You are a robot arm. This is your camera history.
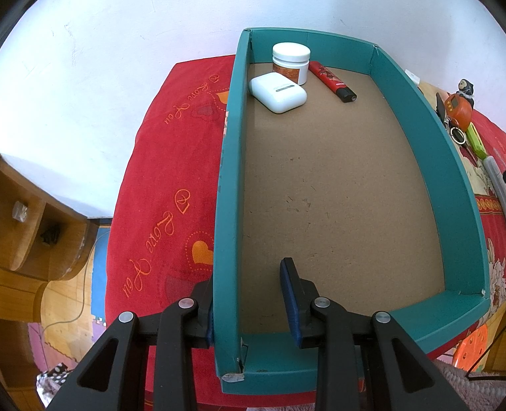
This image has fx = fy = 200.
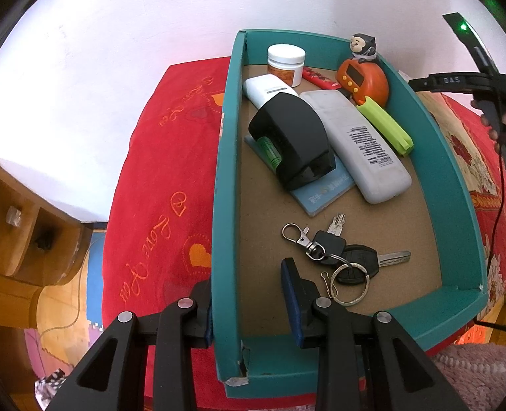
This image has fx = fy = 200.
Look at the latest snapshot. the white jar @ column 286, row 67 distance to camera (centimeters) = 17.9
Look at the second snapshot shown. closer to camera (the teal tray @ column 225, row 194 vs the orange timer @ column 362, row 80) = teal tray
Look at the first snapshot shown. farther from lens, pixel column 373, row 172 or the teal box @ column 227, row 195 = pixel column 373, row 172
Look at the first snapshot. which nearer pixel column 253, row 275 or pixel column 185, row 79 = pixel column 253, row 275
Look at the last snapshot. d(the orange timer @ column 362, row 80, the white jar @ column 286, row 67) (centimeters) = 8.7
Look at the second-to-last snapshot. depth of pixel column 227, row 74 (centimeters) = 24.7
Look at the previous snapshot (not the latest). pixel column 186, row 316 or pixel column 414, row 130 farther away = pixel column 414, row 130
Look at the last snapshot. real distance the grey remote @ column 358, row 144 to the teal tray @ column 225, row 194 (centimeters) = 12.5
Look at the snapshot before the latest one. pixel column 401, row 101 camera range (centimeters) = 16.4
